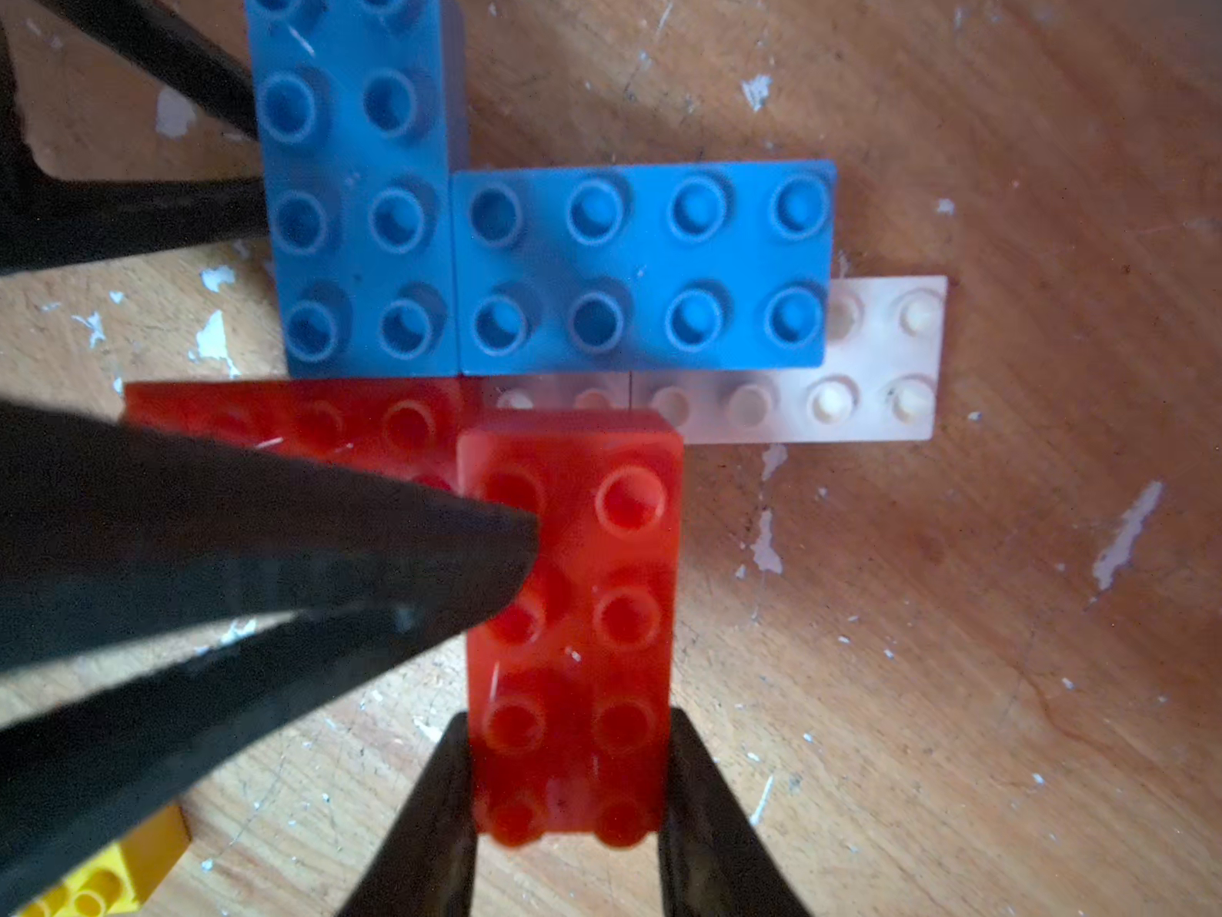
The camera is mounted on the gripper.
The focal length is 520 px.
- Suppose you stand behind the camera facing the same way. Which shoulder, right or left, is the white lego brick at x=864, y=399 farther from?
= left
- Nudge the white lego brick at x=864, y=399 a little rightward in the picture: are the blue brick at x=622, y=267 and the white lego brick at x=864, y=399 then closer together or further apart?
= further apart
